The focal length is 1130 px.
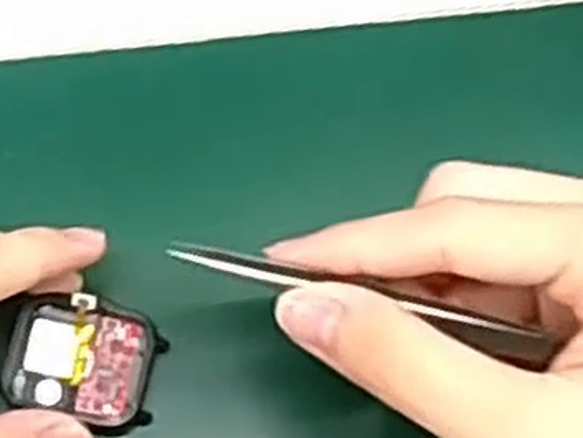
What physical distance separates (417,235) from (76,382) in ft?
0.393

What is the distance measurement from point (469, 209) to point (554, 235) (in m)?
0.020

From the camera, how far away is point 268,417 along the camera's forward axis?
348mm

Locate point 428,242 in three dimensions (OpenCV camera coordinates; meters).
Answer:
(0.033, 0.006, 0.278)

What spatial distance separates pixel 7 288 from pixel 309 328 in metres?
0.081

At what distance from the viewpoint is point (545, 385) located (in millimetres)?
265

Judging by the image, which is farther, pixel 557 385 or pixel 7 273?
pixel 7 273

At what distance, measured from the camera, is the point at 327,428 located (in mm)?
347

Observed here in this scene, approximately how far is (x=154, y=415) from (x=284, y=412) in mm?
40

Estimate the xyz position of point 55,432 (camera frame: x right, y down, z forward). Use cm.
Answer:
(-6.8, 6.2, 32.3)

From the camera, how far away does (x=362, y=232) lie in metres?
0.287

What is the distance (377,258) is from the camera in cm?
28.6

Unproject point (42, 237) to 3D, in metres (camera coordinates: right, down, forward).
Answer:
(-0.070, 0.005, 0.311)

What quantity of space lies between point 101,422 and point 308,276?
0.284 feet

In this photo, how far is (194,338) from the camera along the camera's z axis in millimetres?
358

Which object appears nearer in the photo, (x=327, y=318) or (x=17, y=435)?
(x=327, y=318)

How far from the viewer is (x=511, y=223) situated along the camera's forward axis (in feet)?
0.888

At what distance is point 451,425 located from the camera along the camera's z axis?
0.892ft

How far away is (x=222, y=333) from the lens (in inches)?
14.12

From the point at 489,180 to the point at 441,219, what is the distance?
3.0 centimetres
